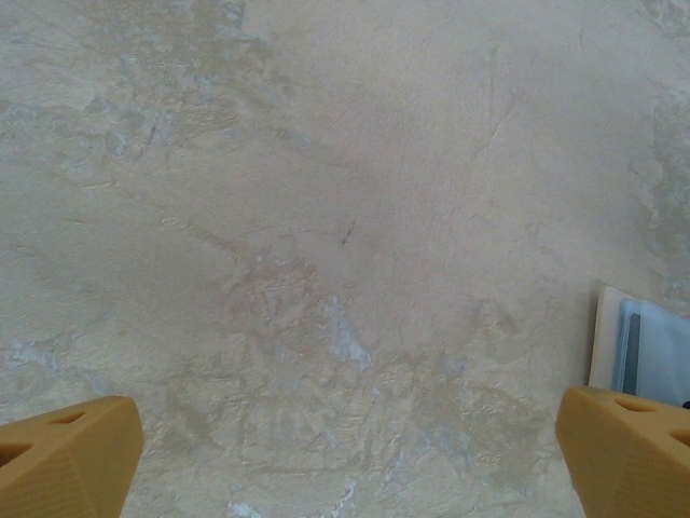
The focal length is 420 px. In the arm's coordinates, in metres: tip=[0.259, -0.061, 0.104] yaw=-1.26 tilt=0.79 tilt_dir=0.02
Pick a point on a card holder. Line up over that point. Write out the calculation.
Card holder: pixel (638, 351)
Going straight down, the gripper lands at: (283, 397)
Error right in the picture ≈ 0.191 m
Error up in the picture ≈ 0.024 m
Picture right, in the arm's axes = (cos(yaw), sin(yaw)) = (cos(-1.26), sin(-1.26)) = (0.306, -0.952)
Picture up, in the arm's axes = (-sin(yaw), cos(yaw)) = (0.952, 0.306)
Move = error right * picture right + error up * picture up = 0.191 * (0.306, -0.952) + 0.024 * (0.952, 0.306) = (0.081, -0.174) m
New position = tip + move = (0.259, -0.061) + (0.081, -0.174) = (0.340, -0.235) m
Distance to move = sqrt(0.081^2 + (-0.174)^2) = 0.192 m
Already lined up (within 0.02 m)? 0.192 >= 0.02, so no
